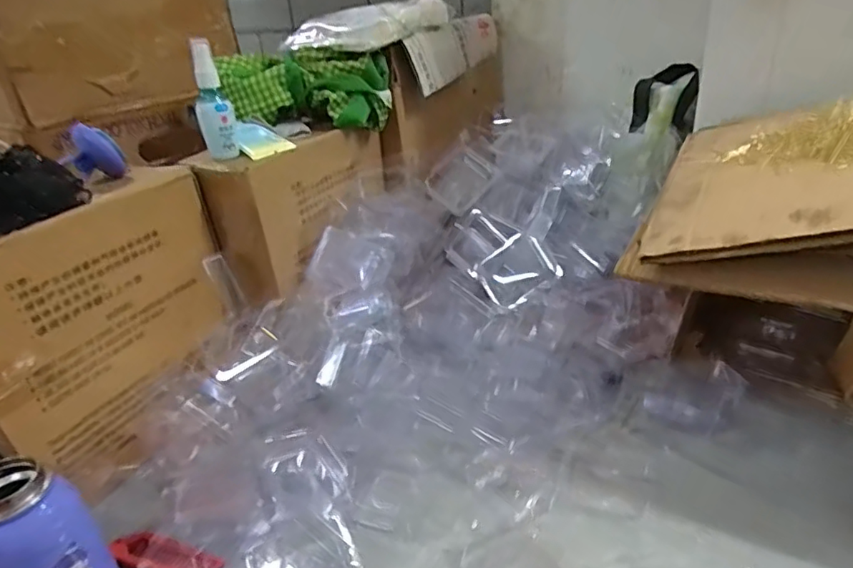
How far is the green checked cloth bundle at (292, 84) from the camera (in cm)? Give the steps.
Edges: (222, 84), (391, 91)
Actual size ≈ 21.8 cm
Size in pixels = √((391 − 222)² + (91 − 84)²) = 169 px
Focal length ≈ 570 px
Distance = focal length × actual size / size in pixels = 570 × 21.8 / 169 = 73.5 cm
